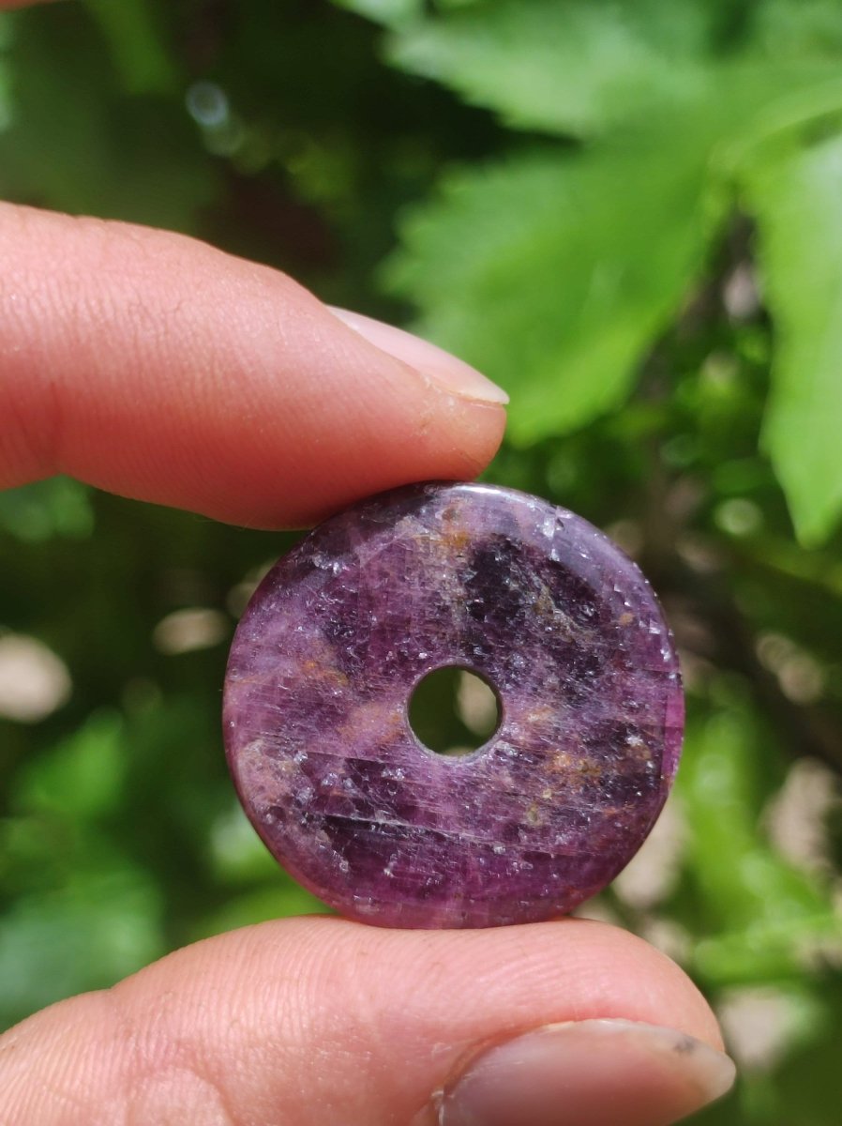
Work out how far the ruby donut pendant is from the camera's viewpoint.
Around 104 mm.
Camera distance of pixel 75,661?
Around 151 mm.
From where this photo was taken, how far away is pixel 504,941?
Around 100 mm.
